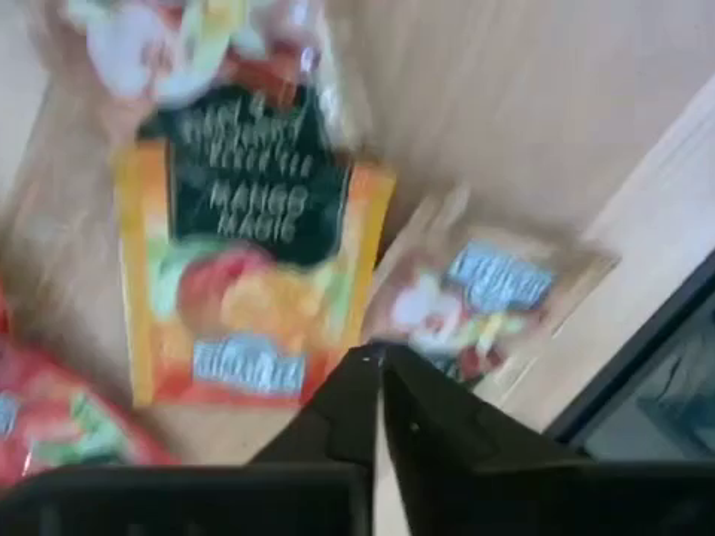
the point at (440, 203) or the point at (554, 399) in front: the point at (440, 203)
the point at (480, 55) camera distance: 11.2 cm
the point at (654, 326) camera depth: 15.7 cm
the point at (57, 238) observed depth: 11.7 cm
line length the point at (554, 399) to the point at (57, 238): 16.0 cm
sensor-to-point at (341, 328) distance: 13.1 cm
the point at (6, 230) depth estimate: 11.4 cm
